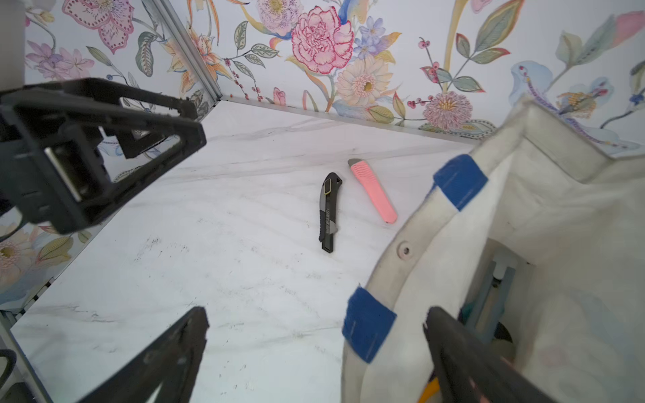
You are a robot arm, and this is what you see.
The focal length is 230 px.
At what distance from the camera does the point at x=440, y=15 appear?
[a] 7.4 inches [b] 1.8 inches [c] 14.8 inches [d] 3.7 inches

c

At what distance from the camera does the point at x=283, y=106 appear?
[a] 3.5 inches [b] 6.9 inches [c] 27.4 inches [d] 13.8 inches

c

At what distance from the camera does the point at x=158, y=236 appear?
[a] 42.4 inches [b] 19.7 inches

b

